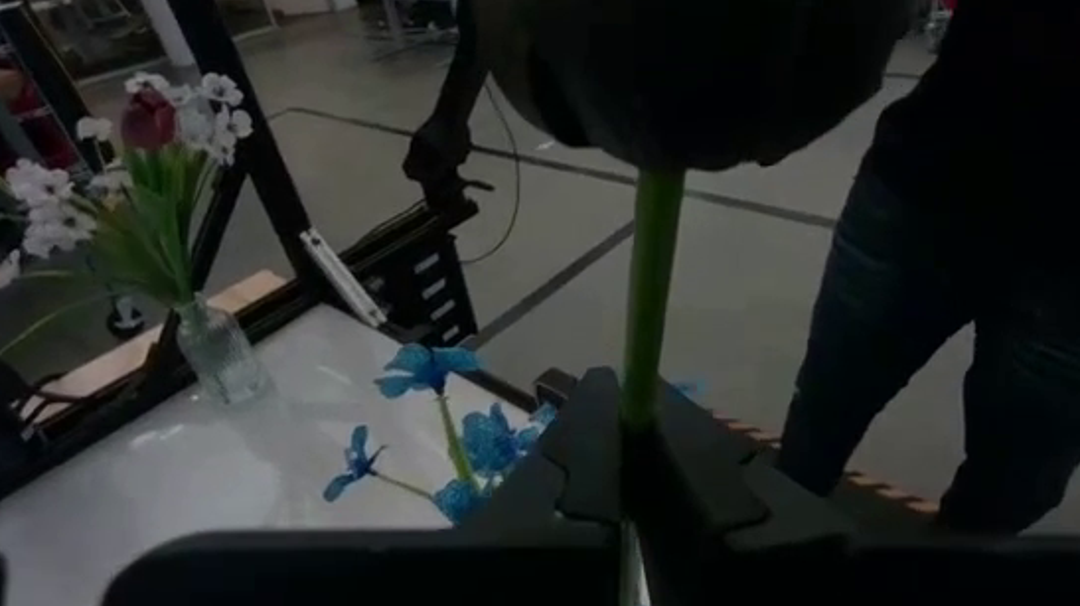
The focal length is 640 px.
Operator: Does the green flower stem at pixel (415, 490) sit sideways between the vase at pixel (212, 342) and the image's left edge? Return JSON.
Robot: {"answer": "no"}
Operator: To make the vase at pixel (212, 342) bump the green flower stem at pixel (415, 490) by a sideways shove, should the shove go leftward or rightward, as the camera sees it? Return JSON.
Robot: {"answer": "rightward"}
